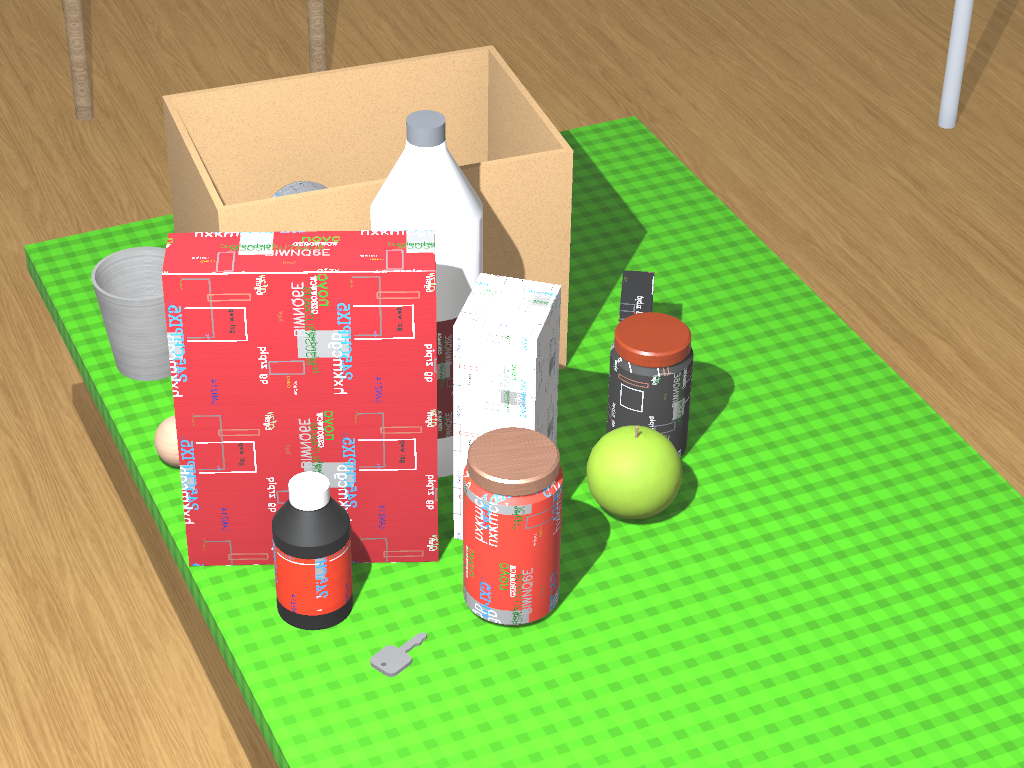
Tell me how far it is between the spot at pixel (436, 58) and the bottle at pixel (312, 555). Answer in m. Use a full sentence. Answer: The distance separating the spot at pixel (436, 58) and the bottle at pixel (312, 555) is roughly 0.54 m.
Measure the straight-line distance from the cup at pixel (134, 311) to the spot at pixel (713, 488). Answer in m. Use a full sentence. Answer: As the crow flies, the cup at pixel (134, 311) to the spot at pixel (713, 488) is 0.51 m.
Which lies at a shorter distance from the camera: the jar at pixel (512, 525) or the cup at pixel (134, 311)? Use a full sentence. Answer: Looking at the jar at pixel (512, 525) and the cup at pixel (134, 311), what sits nearer the lens is the jar.
camera distance: the spot at pixel (436, 58) less than the bottle at pixel (312, 555)? Yes or no? Answer: no
Work out whether the spot at pixel (550, 585) or the spot at pixel (688, 294) is the more distant one. Use a full sentence. Answer: Of the spot at pixel (550, 585) and the spot at pixel (688, 294), the one sitting further away is the spot at pixel (688, 294).
What is the depth value of the spot at pixel (95, 753), in m? Use a full sentence. Answer: The camera's distance to the spot at pixel (95, 753) comes out to 2.39 m.
Tell me the distance from the viewpoint to the spot at pixel (713, 488). Answer in m. Use a full sentence. Answer: The depth of the spot at pixel (713, 488) is 1.81 m.
I want to know how far the spot at pixel (349, 240) is from the camera. Answer in m. Use a full sentence. Answer: In this image, the depth of the spot at pixel (349, 240) is roughly 1.61 m.
